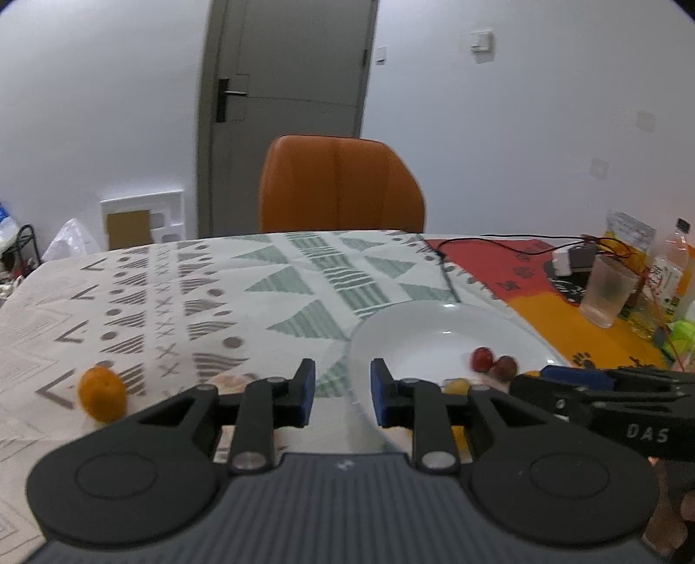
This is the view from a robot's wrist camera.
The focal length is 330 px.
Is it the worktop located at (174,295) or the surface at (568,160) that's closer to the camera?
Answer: The worktop located at (174,295) is nearer the lens.
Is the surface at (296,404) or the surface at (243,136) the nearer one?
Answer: The nearer one is the surface at (296,404).
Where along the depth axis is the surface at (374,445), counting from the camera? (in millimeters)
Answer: I'd say 208 mm.
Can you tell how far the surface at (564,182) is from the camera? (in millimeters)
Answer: Estimated at 714 mm.
